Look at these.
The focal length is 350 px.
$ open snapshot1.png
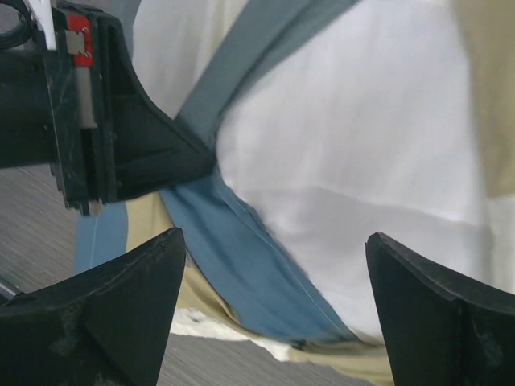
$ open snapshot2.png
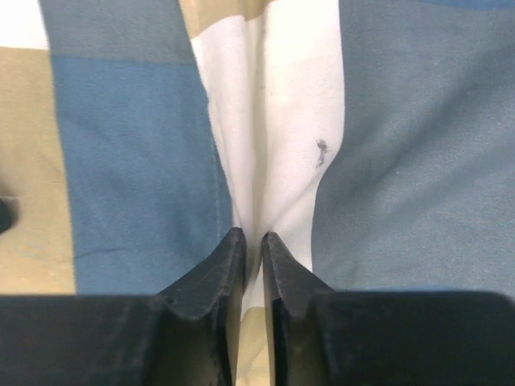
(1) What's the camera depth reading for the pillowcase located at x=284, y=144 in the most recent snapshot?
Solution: About 5.7 in
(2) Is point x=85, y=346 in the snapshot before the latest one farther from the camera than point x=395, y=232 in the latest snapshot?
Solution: No
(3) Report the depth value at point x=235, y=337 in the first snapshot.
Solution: About 12.0 in
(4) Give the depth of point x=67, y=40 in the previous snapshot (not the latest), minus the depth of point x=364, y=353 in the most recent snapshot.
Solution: 4.6 in
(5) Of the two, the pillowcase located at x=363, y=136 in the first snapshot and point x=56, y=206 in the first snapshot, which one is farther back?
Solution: Point x=56, y=206 in the first snapshot
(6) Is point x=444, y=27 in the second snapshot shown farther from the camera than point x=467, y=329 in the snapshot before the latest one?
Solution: Yes
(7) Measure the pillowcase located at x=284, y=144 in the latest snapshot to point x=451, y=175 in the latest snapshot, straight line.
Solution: About 2.9 in
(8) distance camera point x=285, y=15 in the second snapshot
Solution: About 5.5 in
